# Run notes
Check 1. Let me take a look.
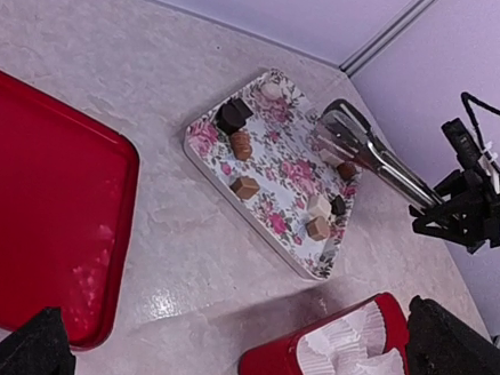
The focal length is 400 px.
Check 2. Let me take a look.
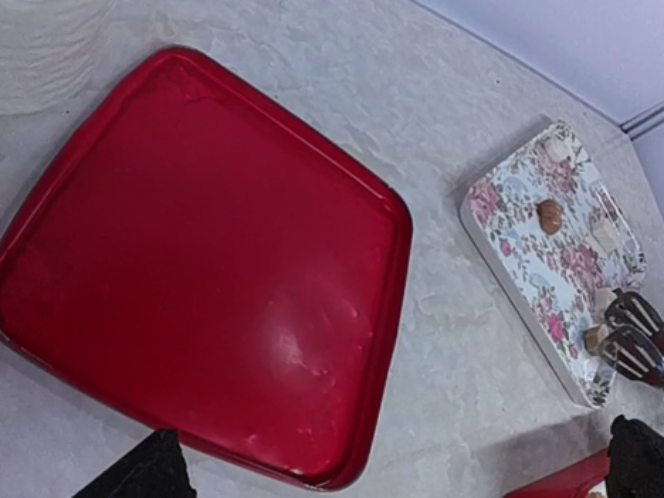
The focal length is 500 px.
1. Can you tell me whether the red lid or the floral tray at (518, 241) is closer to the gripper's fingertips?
The red lid
